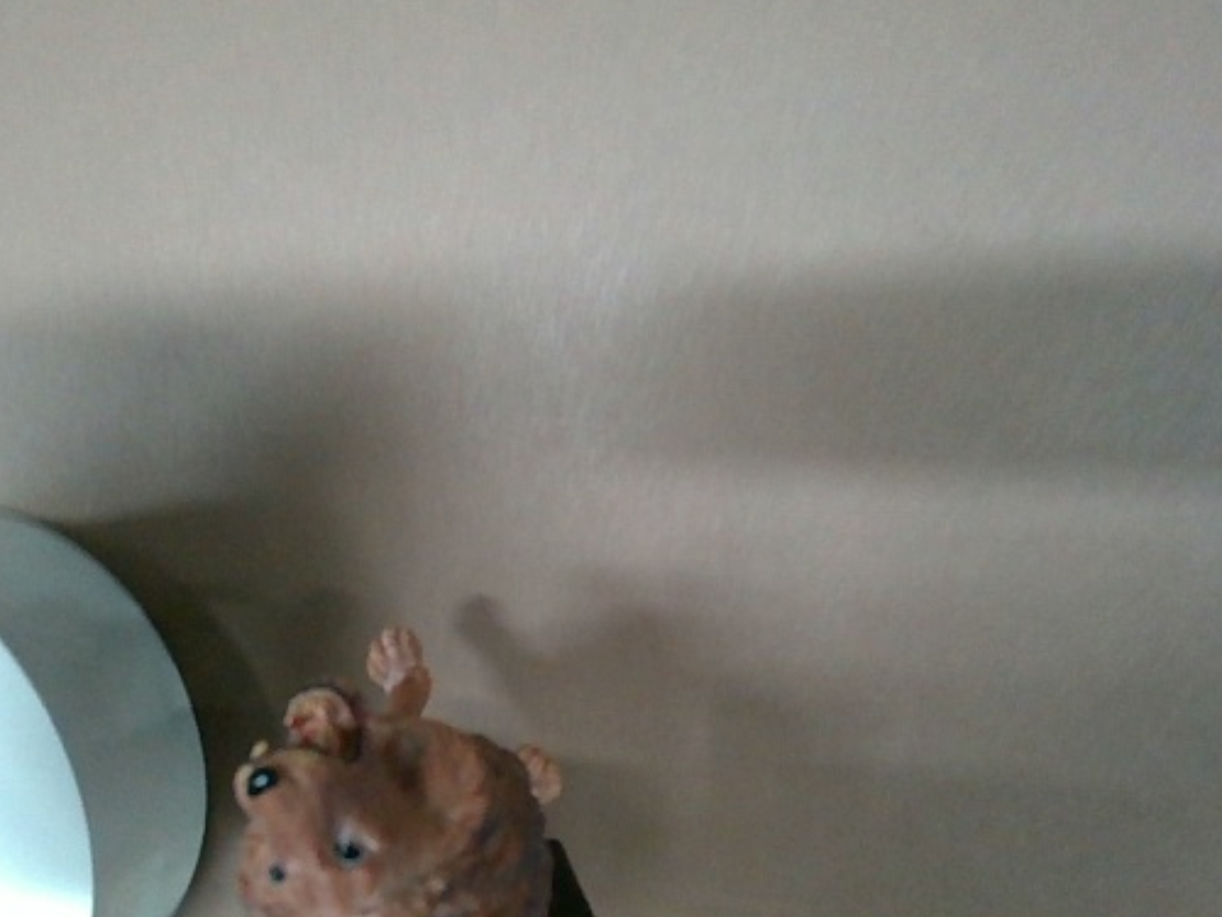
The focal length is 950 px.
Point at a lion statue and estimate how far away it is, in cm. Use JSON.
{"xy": [392, 888], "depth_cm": 10.2}
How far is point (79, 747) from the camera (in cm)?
17.8
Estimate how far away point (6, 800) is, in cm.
18.5
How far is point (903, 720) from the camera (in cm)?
16.2
